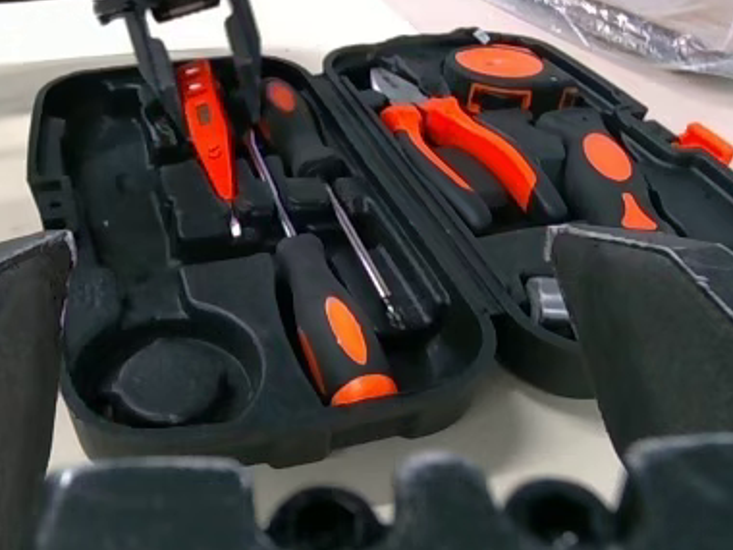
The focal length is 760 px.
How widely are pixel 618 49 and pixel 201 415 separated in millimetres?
400

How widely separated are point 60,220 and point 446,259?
14.5 centimetres

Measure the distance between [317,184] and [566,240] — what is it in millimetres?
223

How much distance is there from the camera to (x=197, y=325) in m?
0.255

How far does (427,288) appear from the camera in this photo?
27.8 centimetres

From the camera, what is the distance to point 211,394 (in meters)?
0.234

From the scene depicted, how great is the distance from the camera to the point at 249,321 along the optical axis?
0.831 feet

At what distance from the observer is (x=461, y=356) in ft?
0.862

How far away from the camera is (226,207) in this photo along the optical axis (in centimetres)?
30.5

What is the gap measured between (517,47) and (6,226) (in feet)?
0.970

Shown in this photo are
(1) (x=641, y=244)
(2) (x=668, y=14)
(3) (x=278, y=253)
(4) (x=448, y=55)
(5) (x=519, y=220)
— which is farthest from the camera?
(2) (x=668, y=14)

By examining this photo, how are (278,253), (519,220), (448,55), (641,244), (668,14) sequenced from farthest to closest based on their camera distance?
(668,14) → (448,55) → (519,220) → (278,253) → (641,244)

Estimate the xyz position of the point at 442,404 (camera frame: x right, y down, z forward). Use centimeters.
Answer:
(2.2, 3.8, 23.7)

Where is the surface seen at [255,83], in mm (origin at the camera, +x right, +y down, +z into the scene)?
(-51, -89, 347)

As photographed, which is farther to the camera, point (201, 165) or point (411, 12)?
point (411, 12)

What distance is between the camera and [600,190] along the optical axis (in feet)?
1.081

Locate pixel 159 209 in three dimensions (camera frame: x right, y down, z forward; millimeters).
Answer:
(-85, -28, 307)

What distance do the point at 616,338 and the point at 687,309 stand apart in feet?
0.048

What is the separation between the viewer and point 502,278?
278 mm

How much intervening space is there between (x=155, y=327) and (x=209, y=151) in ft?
0.317

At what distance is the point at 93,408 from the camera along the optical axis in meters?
0.224

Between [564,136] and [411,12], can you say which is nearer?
[564,136]

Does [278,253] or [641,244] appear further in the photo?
[278,253]
